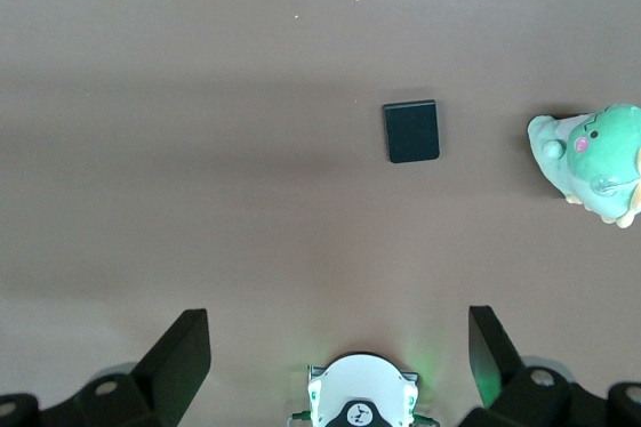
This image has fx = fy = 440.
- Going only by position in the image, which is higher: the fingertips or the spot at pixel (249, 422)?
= the fingertips
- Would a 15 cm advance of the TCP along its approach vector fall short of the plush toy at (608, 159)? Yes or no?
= yes
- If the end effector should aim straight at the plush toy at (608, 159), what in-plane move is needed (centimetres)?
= right by 26.0 and up by 2.2
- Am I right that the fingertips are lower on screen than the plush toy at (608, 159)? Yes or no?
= yes
